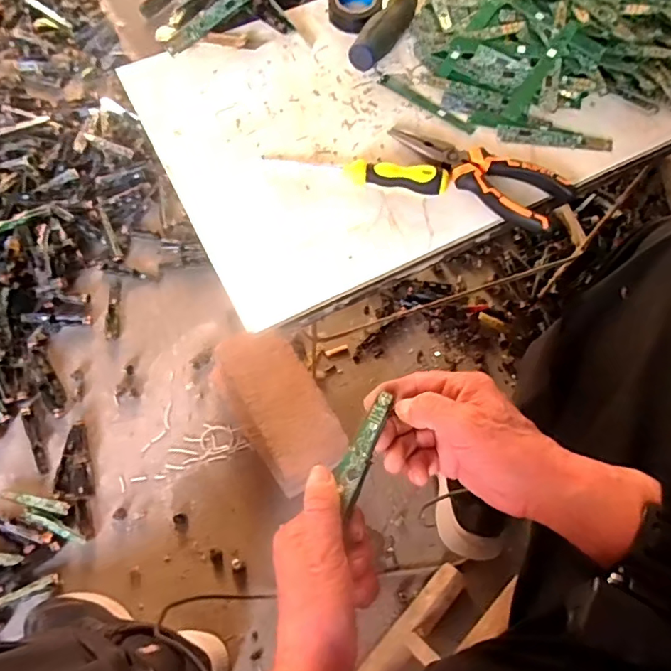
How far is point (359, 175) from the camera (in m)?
0.443
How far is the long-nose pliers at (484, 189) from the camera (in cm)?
46.0
